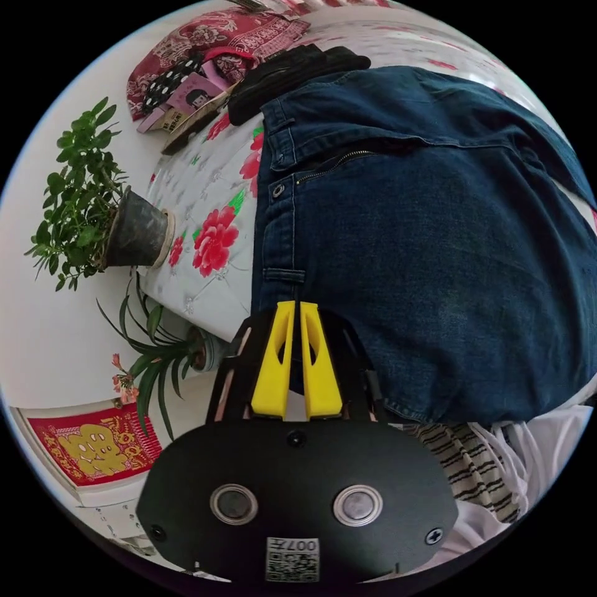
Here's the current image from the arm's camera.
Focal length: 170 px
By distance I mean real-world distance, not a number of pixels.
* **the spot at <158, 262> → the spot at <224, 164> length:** 32.6 cm.
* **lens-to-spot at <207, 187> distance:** 32.6 cm.
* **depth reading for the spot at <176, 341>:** 78.6 cm.
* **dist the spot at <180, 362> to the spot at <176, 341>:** 11.2 cm.
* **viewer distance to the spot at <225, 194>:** 28.9 cm.
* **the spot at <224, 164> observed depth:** 30.1 cm.
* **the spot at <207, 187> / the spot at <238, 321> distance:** 33.7 cm.
